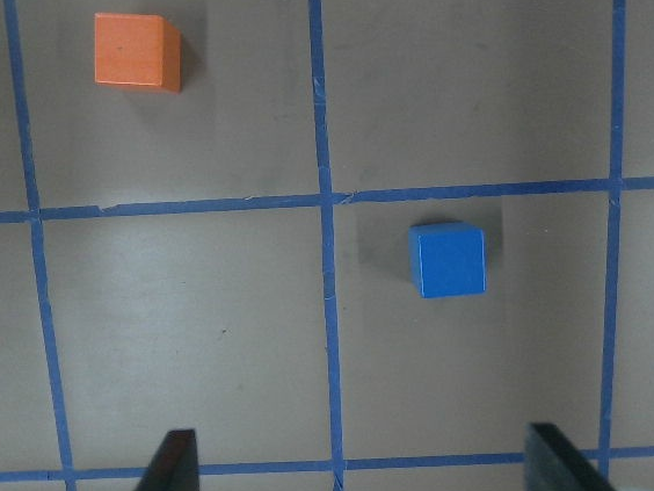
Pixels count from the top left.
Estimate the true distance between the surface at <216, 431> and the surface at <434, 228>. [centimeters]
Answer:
26.0 cm
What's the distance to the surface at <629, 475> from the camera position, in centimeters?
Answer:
48.3 cm
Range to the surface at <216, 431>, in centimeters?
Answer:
47.8 cm
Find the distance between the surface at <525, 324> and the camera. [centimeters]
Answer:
46.1 cm
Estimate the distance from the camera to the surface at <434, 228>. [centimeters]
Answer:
42.5 cm
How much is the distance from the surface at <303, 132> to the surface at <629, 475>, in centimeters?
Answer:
41.6 cm
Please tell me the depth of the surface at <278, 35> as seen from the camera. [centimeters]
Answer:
42.3 cm
